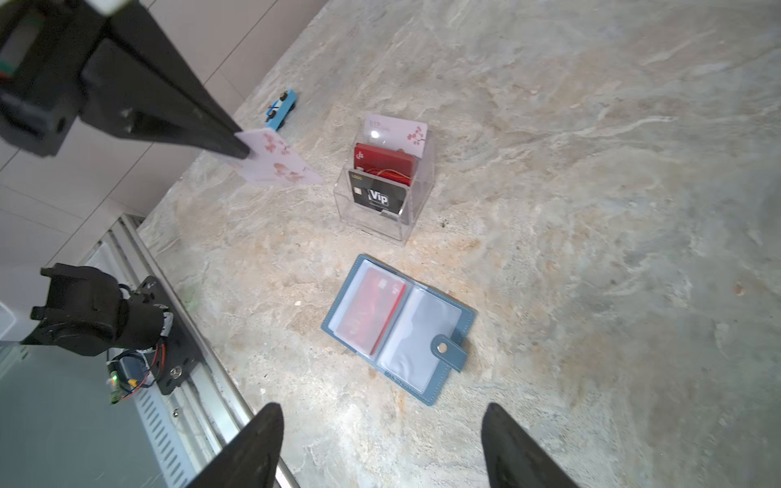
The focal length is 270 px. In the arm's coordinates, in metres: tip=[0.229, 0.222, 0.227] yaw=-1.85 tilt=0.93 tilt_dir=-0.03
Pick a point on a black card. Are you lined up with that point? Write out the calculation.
Black card: pixel (380, 195)
Spot straight below the gripper: (440, 403)
Gap right in the picture ~ -0.047 m
Gap up in the picture ~ 0.223 m
Picture right, in the arm's axes = (cos(yaw), sin(yaw)) = (cos(-1.85), sin(-1.85)) = (-0.276, -0.961)
Picture up, in the arm's axes = (-sin(yaw), cos(yaw)) = (0.961, -0.276)
Move = gap right * picture right + gap up * picture up = -0.047 * (-0.276, -0.961) + 0.223 * (0.961, -0.276) = (0.227, -0.016) m
Target = tip + move = (0.229, 0.222) + (0.227, -0.016) = (0.456, 0.206) m
Distance to move = sqrt(0.227**2 + (-0.016)**2) = 0.228 m
Lined up (within 0.02 m)? 0.228 >= 0.02, so no
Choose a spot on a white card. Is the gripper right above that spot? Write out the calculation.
White card: pixel (397, 134)
Spot straight below the gripper: (440, 403)
Gap right in the picture ~ -0.017 m
Gap up in the picture ~ 0.279 m
Picture right, in the arm's axes = (cos(yaw), sin(yaw)) = (cos(-1.85), sin(-1.85)) = (-0.276, -0.961)
Picture up, in the arm's axes = (-sin(yaw), cos(yaw)) = (0.961, -0.276)
Move = gap right * picture right + gap up * picture up = -0.017 * (-0.276, -0.961) + 0.279 * (0.961, -0.276) = (0.273, -0.061) m
Target = tip + move = (0.229, 0.222) + (0.273, -0.061) = (0.502, 0.161) m
Distance to move = sqrt(0.273**2 + (-0.061)**2) = 0.280 m
Lined up (within 0.02 m)? 0.280 >= 0.02, so no
